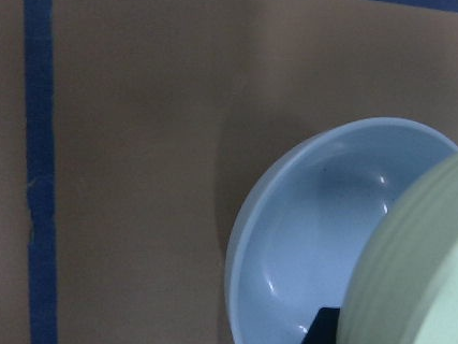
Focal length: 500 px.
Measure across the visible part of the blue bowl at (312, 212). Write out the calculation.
True span ≈ 10.5 cm
Edges: (232, 331), (393, 118)
Span in pixels = sqrt((393 - 232)^2 + (331 - 118)^2) = 267 px
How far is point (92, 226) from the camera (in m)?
0.211
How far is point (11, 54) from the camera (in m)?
0.191
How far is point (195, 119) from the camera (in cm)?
22.6
